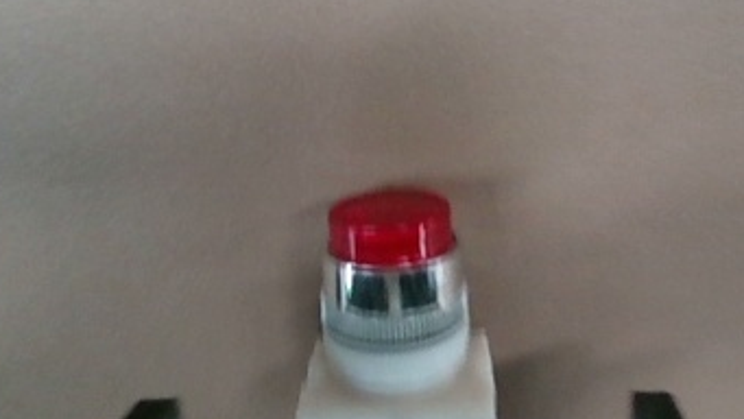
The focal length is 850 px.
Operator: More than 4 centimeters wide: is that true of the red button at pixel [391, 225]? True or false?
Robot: False
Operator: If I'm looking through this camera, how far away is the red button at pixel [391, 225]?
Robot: About 5.8 inches.
